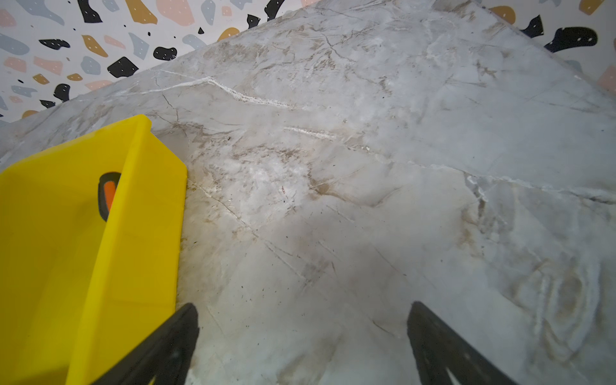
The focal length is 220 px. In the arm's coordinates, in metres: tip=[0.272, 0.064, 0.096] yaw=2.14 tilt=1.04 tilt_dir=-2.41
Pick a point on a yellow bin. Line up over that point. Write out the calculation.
Yellow bin: pixel (58, 297)
Going straight down, the gripper lands at: (329, 320)
Error right in the picture ≈ -0.283 m
Error up in the picture ≈ 0.023 m
Picture right, in the arm's axes = (cos(yaw), sin(yaw)) = (cos(2.14), sin(2.14)) = (-0.539, 0.842)
Picture up, in the arm's axes = (-sin(yaw), cos(yaw)) = (-0.842, -0.539)
Move = error right · picture right + error up · picture up = -0.283 · (-0.539, 0.842) + 0.023 · (-0.842, -0.539) = (0.133, -0.251) m
New position = tip + move = (0.272, 0.064) + (0.133, -0.251) = (0.405, -0.187) m
Length of the move = √(0.133² + (-0.251)²) = 0.284 m
Lined up before moving (within 0.02 m)? 0.284 ≥ 0.02, so no
